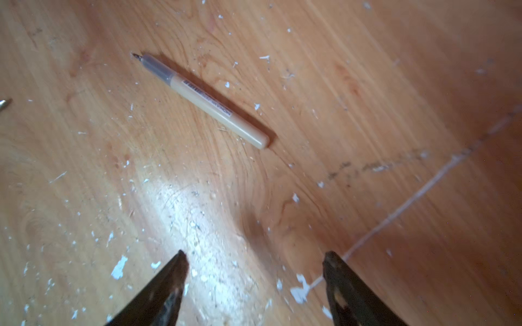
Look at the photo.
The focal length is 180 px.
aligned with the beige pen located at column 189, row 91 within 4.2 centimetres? nope
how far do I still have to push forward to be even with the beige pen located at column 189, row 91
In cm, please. 7.3
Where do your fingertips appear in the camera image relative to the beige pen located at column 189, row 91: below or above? below
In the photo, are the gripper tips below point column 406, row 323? nope
